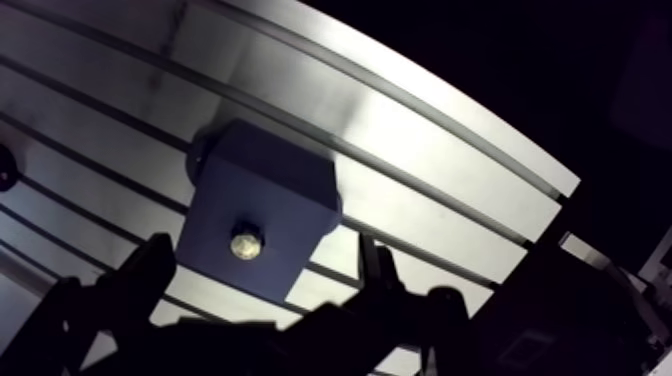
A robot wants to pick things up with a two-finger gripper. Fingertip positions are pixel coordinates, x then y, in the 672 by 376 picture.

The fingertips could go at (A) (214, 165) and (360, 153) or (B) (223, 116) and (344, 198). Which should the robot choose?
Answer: B

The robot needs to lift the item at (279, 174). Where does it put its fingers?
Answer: [[186, 188], [320, 247]]

